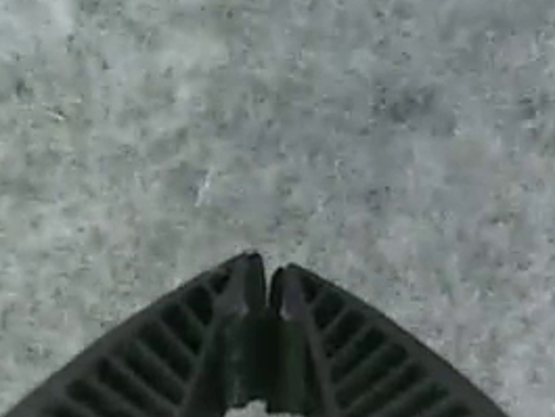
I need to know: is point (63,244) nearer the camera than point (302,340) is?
no

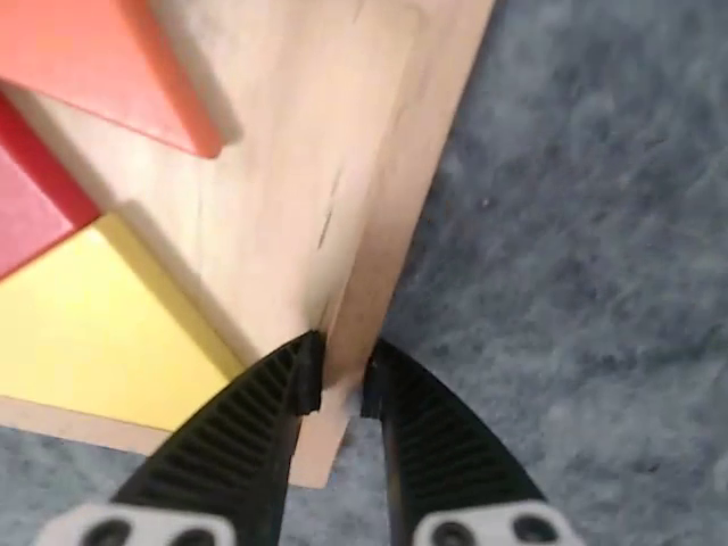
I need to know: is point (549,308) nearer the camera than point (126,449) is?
yes

